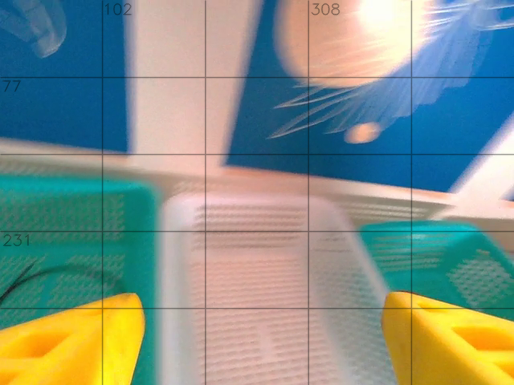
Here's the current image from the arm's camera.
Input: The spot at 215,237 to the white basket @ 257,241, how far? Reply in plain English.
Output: Around 6.9 centimeters.
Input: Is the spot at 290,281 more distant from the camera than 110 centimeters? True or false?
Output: false
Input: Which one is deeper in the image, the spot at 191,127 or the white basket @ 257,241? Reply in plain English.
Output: The white basket @ 257,241 is farther.
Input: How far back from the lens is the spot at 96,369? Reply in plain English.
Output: Roughly 7.0 centimeters.
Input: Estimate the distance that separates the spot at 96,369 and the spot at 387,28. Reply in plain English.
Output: Roughly 40.6 centimeters in a straight line.
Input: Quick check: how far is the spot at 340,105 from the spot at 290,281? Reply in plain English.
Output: Close to 26.8 centimeters.
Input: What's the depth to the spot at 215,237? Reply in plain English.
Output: It's about 47.3 centimeters away.
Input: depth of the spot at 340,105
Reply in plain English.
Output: 41.5 centimeters, roughly.
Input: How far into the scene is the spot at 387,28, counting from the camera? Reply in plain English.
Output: The camera is 35.4 centimeters from the spot at 387,28.
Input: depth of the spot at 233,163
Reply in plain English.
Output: Roughly 46.0 centimeters from the viewpoint.
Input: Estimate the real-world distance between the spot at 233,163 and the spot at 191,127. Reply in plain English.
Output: Roughly 8.3 centimeters in a straight line.
